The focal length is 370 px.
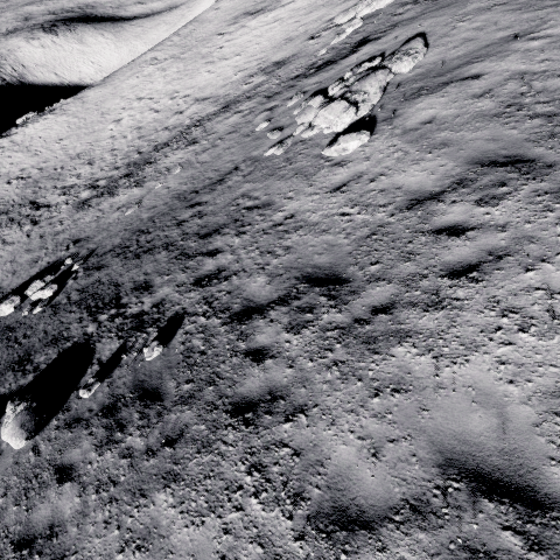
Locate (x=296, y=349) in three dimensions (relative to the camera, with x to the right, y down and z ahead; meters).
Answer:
(0.28, 1.18, 6.55)

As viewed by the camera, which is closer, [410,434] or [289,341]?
[410,434]

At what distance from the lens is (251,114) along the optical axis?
59.6ft

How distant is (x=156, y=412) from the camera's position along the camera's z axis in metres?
6.95

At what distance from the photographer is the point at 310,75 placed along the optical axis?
1741 cm

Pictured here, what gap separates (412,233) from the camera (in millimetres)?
7211

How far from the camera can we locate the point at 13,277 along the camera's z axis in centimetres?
1832

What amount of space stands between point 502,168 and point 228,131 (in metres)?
14.1

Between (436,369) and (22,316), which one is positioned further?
(22,316)

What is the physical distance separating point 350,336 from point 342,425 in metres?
1.46

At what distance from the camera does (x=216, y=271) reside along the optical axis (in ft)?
31.0

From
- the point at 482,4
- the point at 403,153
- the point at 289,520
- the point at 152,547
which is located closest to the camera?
the point at 289,520

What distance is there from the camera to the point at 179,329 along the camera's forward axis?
850 cm

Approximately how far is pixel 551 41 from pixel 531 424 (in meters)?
10.1

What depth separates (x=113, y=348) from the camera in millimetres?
9207

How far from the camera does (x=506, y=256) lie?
235 inches

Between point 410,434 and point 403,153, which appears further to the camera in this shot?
point 403,153

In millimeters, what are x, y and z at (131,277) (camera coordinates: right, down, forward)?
(-4735, -117, 11654)

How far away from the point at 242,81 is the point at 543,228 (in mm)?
22106

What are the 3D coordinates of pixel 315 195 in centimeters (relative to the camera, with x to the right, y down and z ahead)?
(90, -221, 962)

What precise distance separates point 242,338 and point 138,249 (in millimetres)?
7560

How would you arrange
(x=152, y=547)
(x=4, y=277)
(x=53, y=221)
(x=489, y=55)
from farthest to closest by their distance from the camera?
(x=53, y=221) > (x=4, y=277) > (x=489, y=55) > (x=152, y=547)

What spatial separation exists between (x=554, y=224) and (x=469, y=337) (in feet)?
7.93
